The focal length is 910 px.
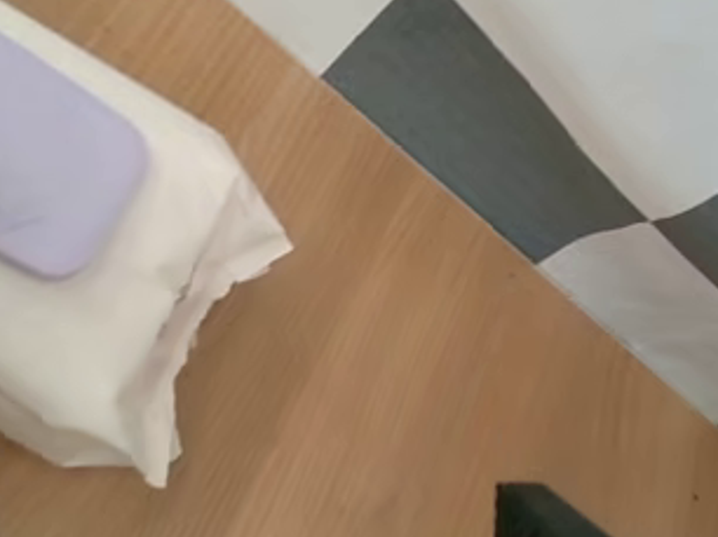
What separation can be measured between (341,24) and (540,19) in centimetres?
10.0

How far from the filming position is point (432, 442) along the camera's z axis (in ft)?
1.363

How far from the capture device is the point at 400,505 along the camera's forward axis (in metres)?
0.394

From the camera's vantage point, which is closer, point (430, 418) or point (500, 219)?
point (430, 418)

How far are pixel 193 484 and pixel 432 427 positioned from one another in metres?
0.121

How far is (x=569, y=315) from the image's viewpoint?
496 mm

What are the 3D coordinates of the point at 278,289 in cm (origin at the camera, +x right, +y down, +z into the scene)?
(-3.5, 0.9, 39.7)

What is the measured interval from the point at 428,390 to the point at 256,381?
8.9cm

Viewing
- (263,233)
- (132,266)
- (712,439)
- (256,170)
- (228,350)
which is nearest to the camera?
(132,266)

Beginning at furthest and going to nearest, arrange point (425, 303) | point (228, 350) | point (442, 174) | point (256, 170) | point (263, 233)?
1. point (442, 174)
2. point (425, 303)
3. point (256, 170)
4. point (228, 350)
5. point (263, 233)

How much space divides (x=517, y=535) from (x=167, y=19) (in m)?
0.352

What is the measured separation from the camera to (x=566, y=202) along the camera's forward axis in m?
0.450

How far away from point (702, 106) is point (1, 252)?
0.905 ft

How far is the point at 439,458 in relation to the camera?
0.415 meters

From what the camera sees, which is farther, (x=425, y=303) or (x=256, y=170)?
(x=425, y=303)

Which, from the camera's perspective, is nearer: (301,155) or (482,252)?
(301,155)

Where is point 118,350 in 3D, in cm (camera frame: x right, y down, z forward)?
(-7.4, 2.5, 28.0)

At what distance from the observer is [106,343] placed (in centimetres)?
27.6

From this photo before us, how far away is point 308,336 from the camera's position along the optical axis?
39.7 centimetres

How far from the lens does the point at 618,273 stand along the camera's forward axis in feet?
1.540

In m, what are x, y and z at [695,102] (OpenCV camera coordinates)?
(0.138, -0.068, 0.374)

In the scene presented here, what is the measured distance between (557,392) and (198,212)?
23.6 centimetres

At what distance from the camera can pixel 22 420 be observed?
0.281 meters
